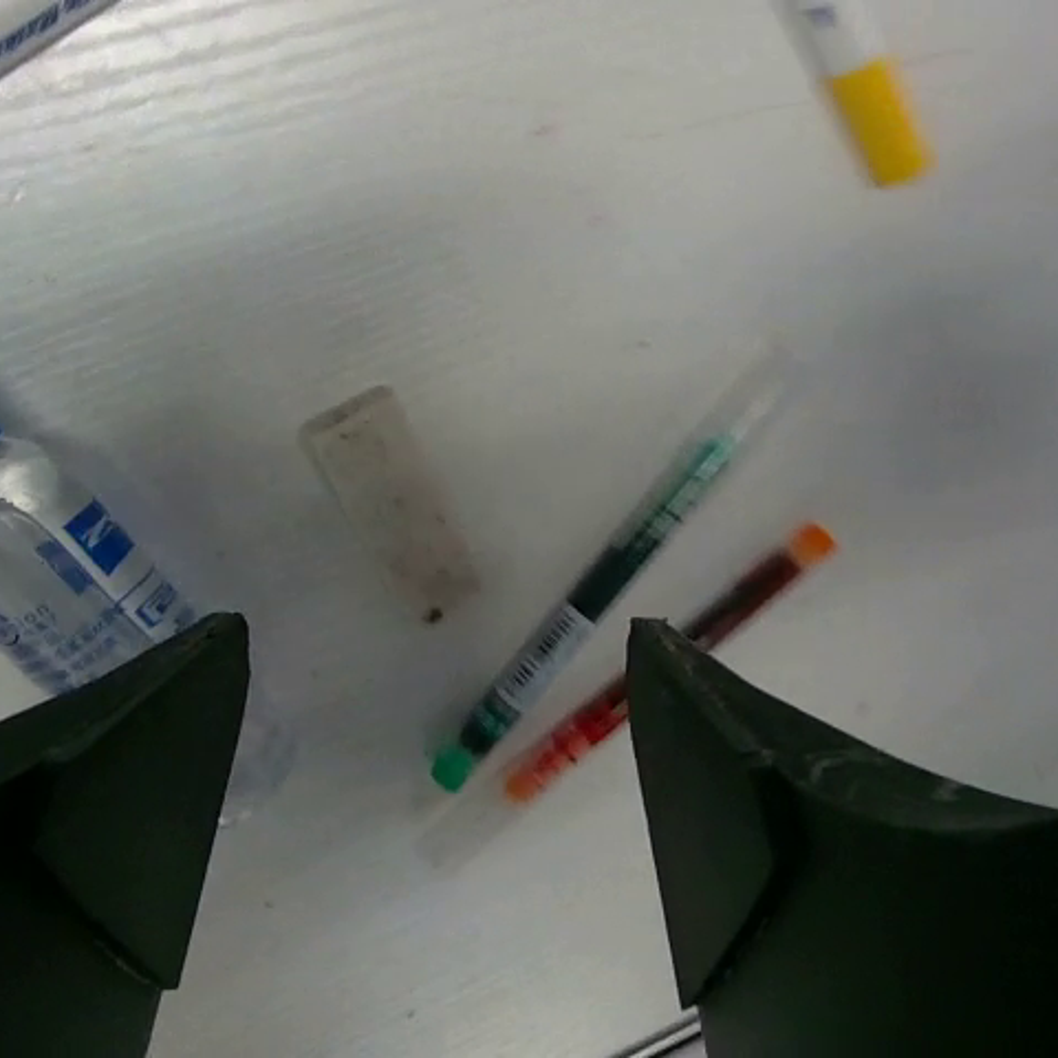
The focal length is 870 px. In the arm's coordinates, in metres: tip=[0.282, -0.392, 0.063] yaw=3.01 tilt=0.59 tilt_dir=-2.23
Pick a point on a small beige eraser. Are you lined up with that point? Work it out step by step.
Small beige eraser: at (364, 450)
Going straight down, the gripper lands at: (373, 537)
Gap right in the picture ≈ -0.002 m
Gap up in the picture ≈ 0.020 m
Picture right, in the arm's axes = (cos(yaw), sin(yaw)) = (cos(3.01), sin(3.01)) = (-0.991, 0.131)
Picture up, in the arm's axes = (-sin(yaw), cos(yaw)) = (-0.131, -0.991)
Move = gap right · picture right + gap up · picture up = -0.002 · (-0.991, 0.131) + 0.020 · (-0.131, -0.991) = (-0.001, -0.020) m
Target = tip + move = (0.282, -0.392) + (-0.001, -0.020) = (0.281, -0.412) m
Length of the move = √((-0.001)² + (-0.020)²) = 0.02002 m
Lined up (within 0.02 m)? 0.02002 ≥ 0.02, so no
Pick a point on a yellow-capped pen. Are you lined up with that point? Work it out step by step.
Yellow-capped pen: at (860, 78)
Going straight down, the gripper lands at: (373, 537)
Gap right in the picture ≈ 0.113 m
Gap up in the picture ≈ 0.095 m
Picture right, in the arm's axes = (cos(yaw), sin(yaw)) = (cos(3.01), sin(3.01)) = (-0.991, 0.131)
Picture up, in the arm's axes = (-sin(yaw), cos(yaw)) = (-0.131, -0.991)
Move = gap right · picture right + gap up · picture up = 0.113 · (-0.991, 0.131) + 0.095 · (-0.131, -0.991) = (-0.124, -0.079) m
Target = tip + move = (0.282, -0.392) + (-0.124, -0.079) = (0.158, -0.471) m
Length of the move = √((-0.124)² + (-0.079)²) = 0.147 m
Lined up (within 0.02 m)? 0.147 ≥ 0.02, so no
